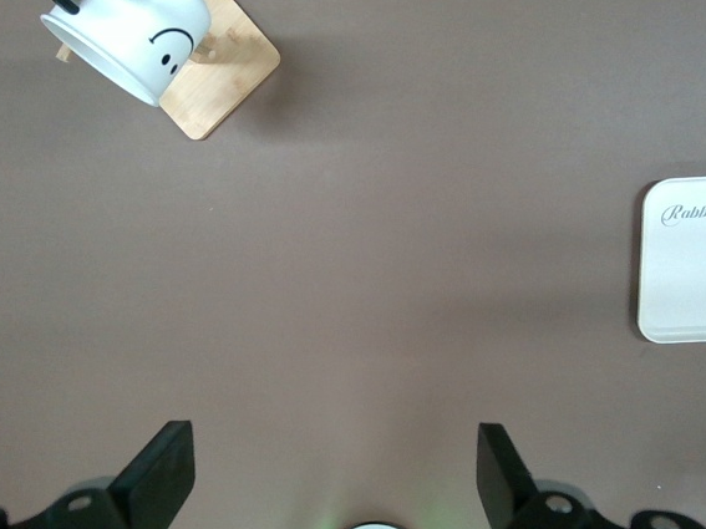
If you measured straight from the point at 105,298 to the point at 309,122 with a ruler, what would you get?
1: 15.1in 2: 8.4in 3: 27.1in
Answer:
1
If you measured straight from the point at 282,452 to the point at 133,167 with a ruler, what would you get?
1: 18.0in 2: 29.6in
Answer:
1
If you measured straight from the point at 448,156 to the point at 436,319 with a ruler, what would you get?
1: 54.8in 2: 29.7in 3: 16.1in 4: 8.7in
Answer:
4
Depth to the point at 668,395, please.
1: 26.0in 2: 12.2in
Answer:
1
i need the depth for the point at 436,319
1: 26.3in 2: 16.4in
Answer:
1
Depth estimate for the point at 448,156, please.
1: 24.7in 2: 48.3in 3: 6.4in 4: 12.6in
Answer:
1
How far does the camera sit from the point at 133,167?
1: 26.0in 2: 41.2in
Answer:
1
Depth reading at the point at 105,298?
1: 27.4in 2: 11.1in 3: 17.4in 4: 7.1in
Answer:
1
